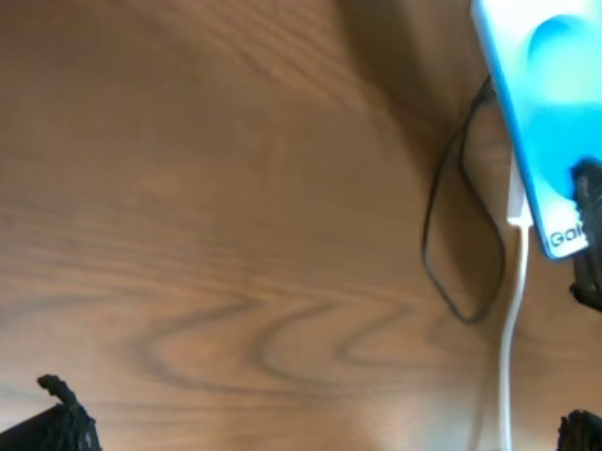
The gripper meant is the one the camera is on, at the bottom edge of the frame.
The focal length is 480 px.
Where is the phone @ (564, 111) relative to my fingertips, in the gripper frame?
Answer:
Right by 13 centimetres, up by 3 centimetres, forward by 20 centimetres.
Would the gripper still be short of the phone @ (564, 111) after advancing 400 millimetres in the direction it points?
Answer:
No.
